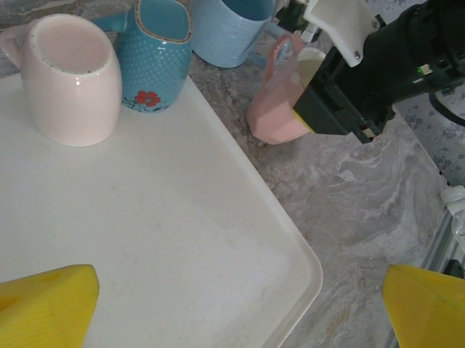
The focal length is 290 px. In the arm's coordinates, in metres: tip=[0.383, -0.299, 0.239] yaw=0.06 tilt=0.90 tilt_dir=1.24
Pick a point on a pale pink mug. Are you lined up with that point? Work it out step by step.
Pale pink mug: pixel (73, 80)
Spot straight below the gripper: (143, 280)
Offset right in the image: about -0.079 m
Offset up in the image: about 0.133 m
Image right, in the arm's axes = (cos(yaw), sin(yaw)) = (cos(0.06), sin(0.06)) = (0.998, 0.060)
Image up, in the arm's axes = (-sin(yaw), cos(yaw)) = (-0.060, 0.998)
Move = offset right * image right + offset up * image up = -0.079 * (0.998, 0.060) + 0.133 * (-0.060, 0.998) = (-0.087, 0.128) m
New position = tip + move = (0.383, -0.299) + (-0.087, 0.128) = (0.296, -0.171) m
Length of the move = sqrt((-0.087)^2 + 0.128^2) = 0.155 m
Lined up (within 0.02 m)? 0.155 >= 0.02, so no
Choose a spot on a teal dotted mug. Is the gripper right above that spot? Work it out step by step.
Teal dotted mug: pixel (156, 54)
Spot straight below the gripper: (143, 280)
Offset right in the image: about -0.024 m (measured parallel to the ground, though from here the point appears right of the landing spot)
Offset up in the image: about 0.187 m
Image right, in the arm's axes = (cos(yaw), sin(yaw)) = (cos(0.06), sin(0.06)) = (0.998, 0.060)
Image up, in the arm's axes = (-sin(yaw), cos(yaw)) = (-0.060, 0.998)
Move = offset right * image right + offset up * image up = -0.024 * (0.998, 0.060) + 0.187 * (-0.060, 0.998) = (-0.035, 0.185) m
New position = tip + move = (0.383, -0.299) + (-0.035, 0.185) = (0.348, -0.114) m
Length of the move = sqrt((-0.035)^2 + 0.185^2) = 0.188 m
Lined up (within 0.02 m)? 0.188 >= 0.02, so no
